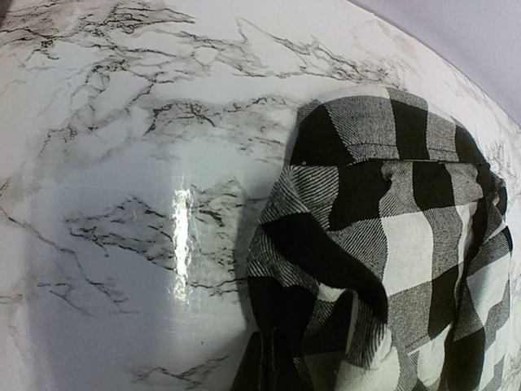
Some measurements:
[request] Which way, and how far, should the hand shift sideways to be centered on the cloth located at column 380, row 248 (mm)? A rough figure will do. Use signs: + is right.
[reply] 50
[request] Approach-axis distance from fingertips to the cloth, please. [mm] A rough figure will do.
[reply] 32
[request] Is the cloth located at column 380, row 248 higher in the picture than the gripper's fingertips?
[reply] yes
